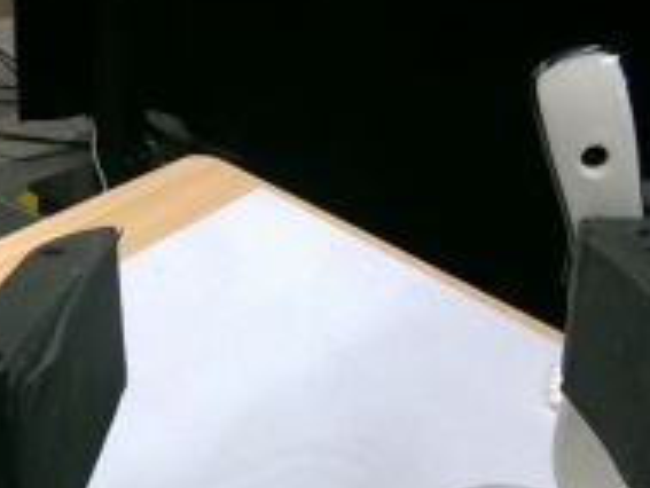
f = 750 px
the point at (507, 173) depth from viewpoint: 1.19 meters
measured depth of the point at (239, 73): 1.45 meters
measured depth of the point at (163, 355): 0.41 meters
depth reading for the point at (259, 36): 1.38 meters
